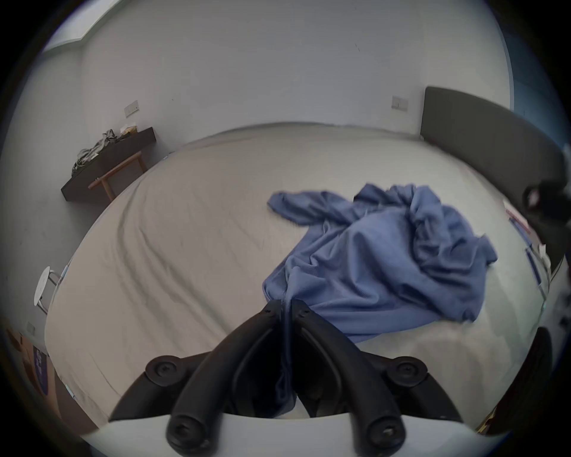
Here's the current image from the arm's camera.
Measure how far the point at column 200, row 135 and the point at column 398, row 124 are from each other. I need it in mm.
about 1612 mm
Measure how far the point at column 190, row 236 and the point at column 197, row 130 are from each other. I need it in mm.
about 1186 mm
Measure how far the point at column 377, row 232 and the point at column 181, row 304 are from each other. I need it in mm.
about 266 mm
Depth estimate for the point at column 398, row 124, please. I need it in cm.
about 102.9 cm
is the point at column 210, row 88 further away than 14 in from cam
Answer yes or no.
yes
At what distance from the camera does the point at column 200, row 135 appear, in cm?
about 106.6 cm
